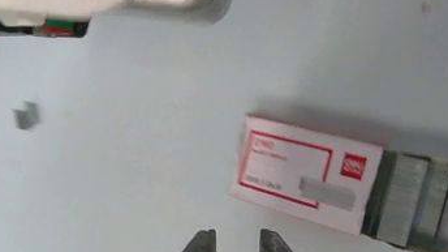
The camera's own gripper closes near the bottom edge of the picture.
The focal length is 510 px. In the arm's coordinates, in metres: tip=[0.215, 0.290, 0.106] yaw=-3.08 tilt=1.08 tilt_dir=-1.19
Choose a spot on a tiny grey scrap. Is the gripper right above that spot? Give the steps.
Tiny grey scrap: pixel (24, 114)
Going straight down, the gripper lands at: (339, 240)
Gap right in the picture: about -0.204 m
Gap up in the picture: about 0.081 m
Picture right, in the arm's axes = (cos(yaw), sin(yaw)) = (cos(-3.08), sin(-3.08)) = (-0.998, -0.062)
Picture up, in the arm's axes = (-sin(yaw), cos(yaw)) = (0.062, -0.998)
Move = gap right * picture right + gap up * picture up = -0.204 * (-0.998, -0.062) + 0.081 * (0.062, -0.998) = (0.209, -0.068) m
New position = tip + move = (0.215, 0.290) + (0.209, -0.068) = (0.424, 0.222) m
Distance to move = sqrt(0.209^2 + (-0.068)^2) = 0.220 m
Lined up (within 0.02 m)? 0.220 >= 0.02, so no
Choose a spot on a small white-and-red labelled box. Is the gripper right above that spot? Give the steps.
Small white-and-red labelled box: pixel (311, 179)
Going straight down, the gripper lands at: (339, 240)
Gap right in the picture: about -0.007 m
Gap up in the picture: about 0.027 m
Picture right, in the arm's axes = (cos(yaw), sin(yaw)) = (cos(-3.08), sin(-3.08)) = (-0.998, -0.062)
Picture up, in the arm's axes = (-sin(yaw), cos(yaw)) = (0.062, -0.998)
Move = gap right * picture right + gap up * picture up = -0.007 * (-0.998, -0.062) + 0.027 * (0.062, -0.998) = (0.009, -0.027) m
New position = tip + move = (0.215, 0.290) + (0.009, -0.027) = (0.224, 0.263) m
Distance to move = sqrt(0.009^2 + (-0.027)^2) = 0.028 m
Lined up (within 0.02 m)? 0.028 >= 0.02, so no
